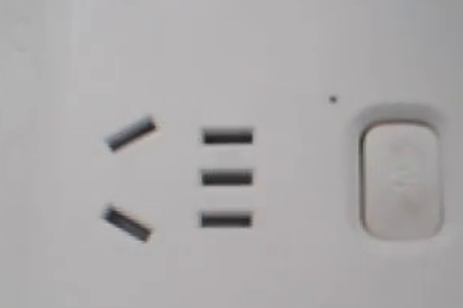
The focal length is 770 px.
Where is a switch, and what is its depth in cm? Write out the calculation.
Position in the image: (399, 152)
Endpoints: (402, 122), (402, 239)
Apparent span = 239 - 122 = 117 px
True span ≈ 1.7 cm
Distance = focal length * true span / apparent span = 770 * 1.7 / 117 = 11.2 cm
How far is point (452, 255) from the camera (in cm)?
10.7
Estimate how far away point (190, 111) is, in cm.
11.5
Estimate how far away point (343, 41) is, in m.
0.116
